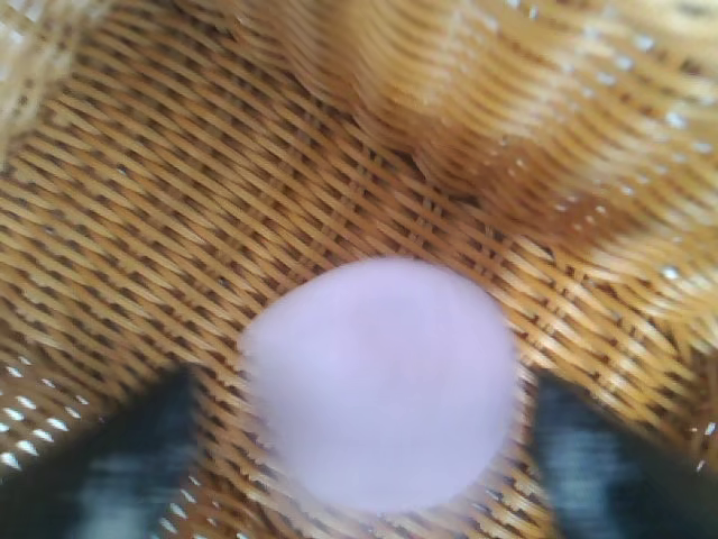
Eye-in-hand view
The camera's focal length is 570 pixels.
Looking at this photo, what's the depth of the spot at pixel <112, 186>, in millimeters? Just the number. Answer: 178
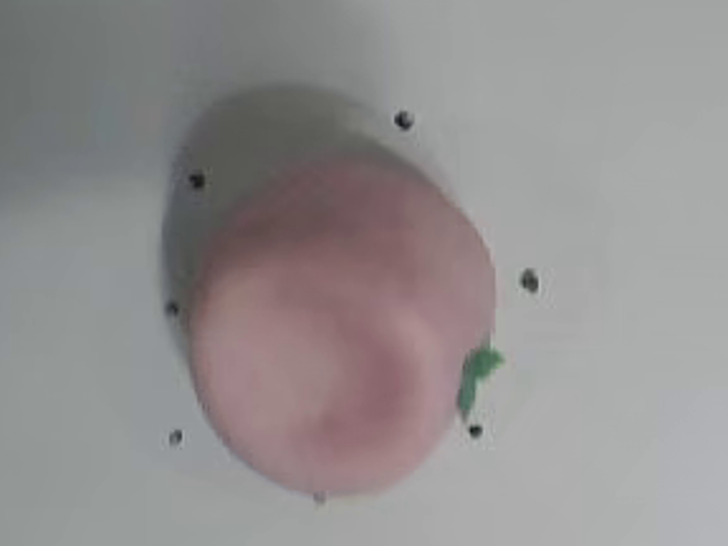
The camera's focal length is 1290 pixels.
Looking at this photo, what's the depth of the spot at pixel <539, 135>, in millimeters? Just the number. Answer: 283
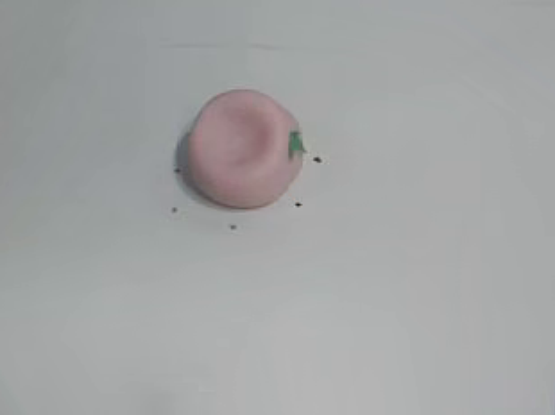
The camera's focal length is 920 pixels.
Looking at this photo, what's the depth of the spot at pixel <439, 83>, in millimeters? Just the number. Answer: 551
